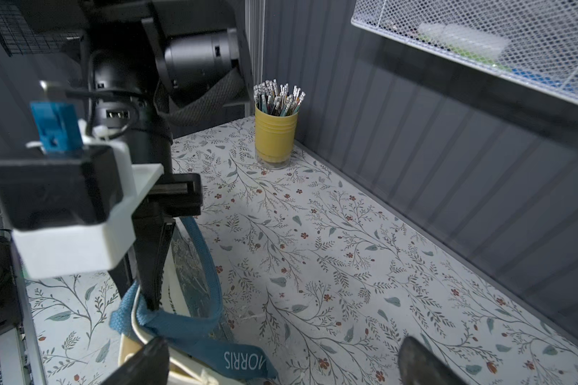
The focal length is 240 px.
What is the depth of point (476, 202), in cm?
52.9
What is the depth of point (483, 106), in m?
0.459
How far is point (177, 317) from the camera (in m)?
0.172
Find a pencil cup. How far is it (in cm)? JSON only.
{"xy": [274, 128], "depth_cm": 60.7}
